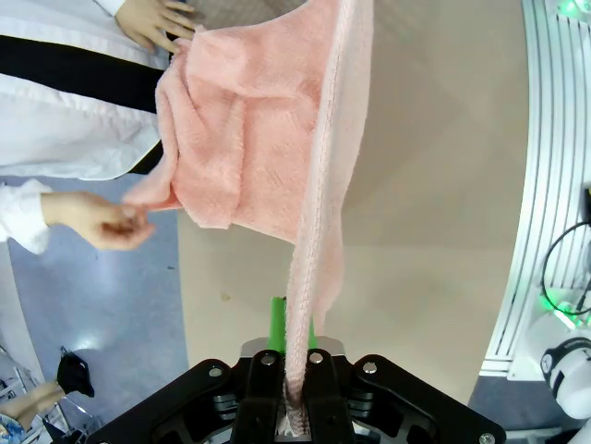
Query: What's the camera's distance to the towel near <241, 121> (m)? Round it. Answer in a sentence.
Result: The z-distance from the camera to the towel near <241, 121> is 0.50 m.
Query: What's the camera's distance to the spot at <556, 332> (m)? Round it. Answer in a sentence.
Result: The z-distance from the camera to the spot at <556, 332> is 0.51 m.
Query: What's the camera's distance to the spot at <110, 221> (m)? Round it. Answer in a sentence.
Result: The z-distance from the camera to the spot at <110, 221> is 0.43 m.
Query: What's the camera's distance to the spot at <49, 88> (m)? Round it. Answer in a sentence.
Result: The z-distance from the camera to the spot at <49, 88> is 0.33 m.
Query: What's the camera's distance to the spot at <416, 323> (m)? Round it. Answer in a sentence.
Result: The z-distance from the camera to the spot at <416, 323> is 0.53 m.
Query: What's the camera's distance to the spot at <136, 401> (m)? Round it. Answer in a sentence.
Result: The z-distance from the camera to the spot at <136, 401> is 2.17 m.
